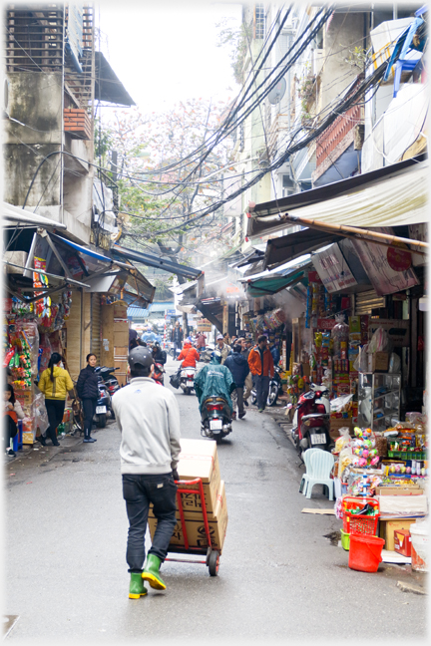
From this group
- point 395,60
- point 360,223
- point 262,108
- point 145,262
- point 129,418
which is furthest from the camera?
point 262,108

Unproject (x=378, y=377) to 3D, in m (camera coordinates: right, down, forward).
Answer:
(2.37, 0.79, 9.34)

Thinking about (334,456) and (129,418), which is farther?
(334,456)

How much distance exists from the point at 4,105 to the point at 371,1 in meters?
7.39

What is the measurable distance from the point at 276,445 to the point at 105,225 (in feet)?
28.3

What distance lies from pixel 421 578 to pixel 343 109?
26.4 feet

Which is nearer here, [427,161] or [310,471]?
[427,161]

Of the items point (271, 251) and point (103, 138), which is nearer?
point (271, 251)

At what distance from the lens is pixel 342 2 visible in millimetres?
9984

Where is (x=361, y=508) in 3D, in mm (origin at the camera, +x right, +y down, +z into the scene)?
(1415, 1801, 6223)

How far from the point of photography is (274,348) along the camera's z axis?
73.9ft

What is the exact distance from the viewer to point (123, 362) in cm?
2056

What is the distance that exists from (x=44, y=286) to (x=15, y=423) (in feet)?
7.62

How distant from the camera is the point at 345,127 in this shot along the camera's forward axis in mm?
12195

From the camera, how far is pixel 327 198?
22.0 ft

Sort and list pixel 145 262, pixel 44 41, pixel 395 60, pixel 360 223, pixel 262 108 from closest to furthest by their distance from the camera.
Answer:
pixel 360 223
pixel 395 60
pixel 44 41
pixel 145 262
pixel 262 108

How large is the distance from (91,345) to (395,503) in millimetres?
13133

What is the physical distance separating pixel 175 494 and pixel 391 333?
17.9 feet

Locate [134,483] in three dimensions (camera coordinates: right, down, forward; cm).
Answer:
(-62, 122, 491)

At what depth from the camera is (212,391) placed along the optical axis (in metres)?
12.7

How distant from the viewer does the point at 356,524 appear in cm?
620

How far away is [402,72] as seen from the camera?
8359mm

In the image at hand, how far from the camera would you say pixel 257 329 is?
940 inches
